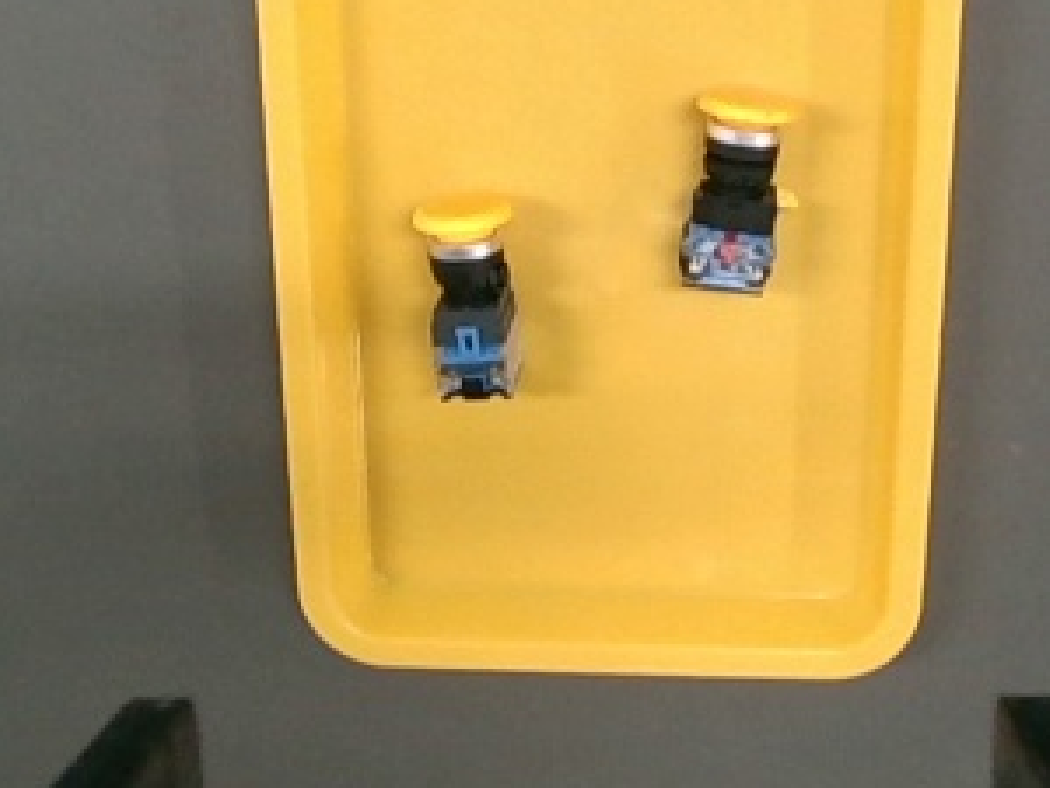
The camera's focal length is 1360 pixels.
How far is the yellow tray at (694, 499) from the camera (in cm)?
54.0
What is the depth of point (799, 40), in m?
0.535
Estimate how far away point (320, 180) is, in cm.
54.1
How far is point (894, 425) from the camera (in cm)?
55.3
